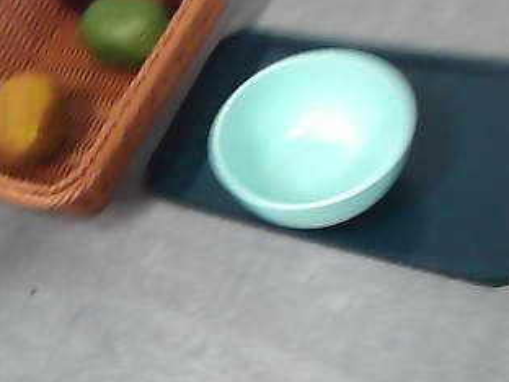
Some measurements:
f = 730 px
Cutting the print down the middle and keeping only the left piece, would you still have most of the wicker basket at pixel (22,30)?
yes
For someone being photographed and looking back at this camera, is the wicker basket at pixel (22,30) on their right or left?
right
